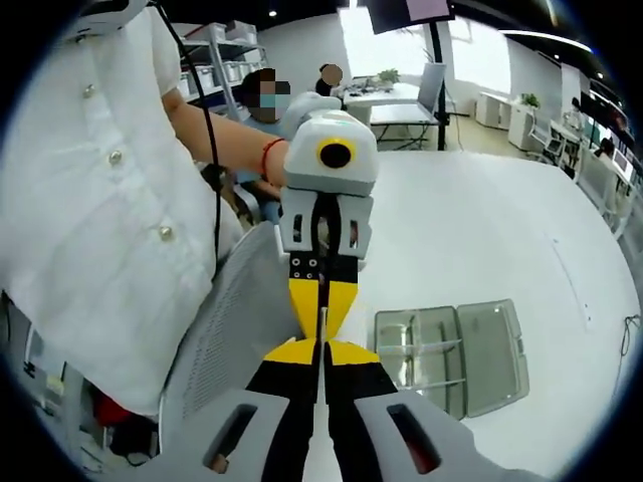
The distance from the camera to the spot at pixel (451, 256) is 35 centimetres.
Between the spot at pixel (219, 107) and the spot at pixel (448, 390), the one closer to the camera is the spot at pixel (448, 390).
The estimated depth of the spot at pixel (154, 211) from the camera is 14 centimetres.
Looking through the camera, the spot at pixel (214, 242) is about 22 centimetres away.
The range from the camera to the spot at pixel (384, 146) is 229 centimetres.
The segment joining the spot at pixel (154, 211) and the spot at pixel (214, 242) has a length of 9 centimetres.
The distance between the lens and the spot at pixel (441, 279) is 32 centimetres.
